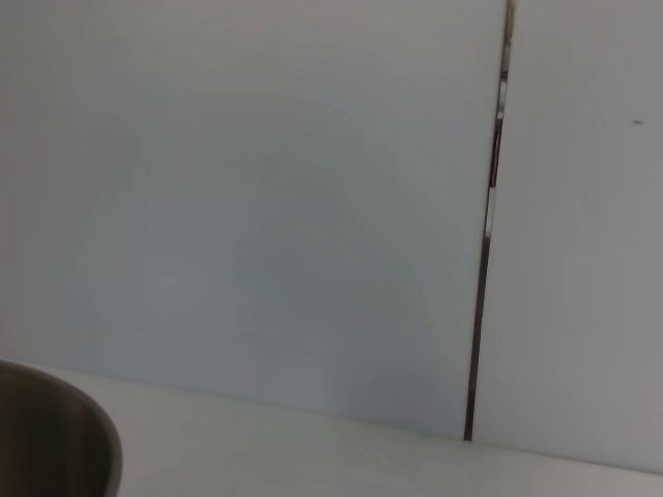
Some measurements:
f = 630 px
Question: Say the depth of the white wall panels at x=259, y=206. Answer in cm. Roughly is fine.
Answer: 44 centimeters

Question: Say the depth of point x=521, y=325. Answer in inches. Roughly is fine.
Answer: 16 inches

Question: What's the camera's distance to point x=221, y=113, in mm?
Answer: 445 millimeters

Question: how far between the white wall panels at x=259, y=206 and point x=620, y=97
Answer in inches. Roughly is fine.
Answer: 9 inches

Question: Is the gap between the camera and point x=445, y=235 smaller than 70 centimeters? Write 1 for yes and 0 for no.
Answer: 1

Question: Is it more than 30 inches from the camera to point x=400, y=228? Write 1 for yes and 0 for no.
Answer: 0

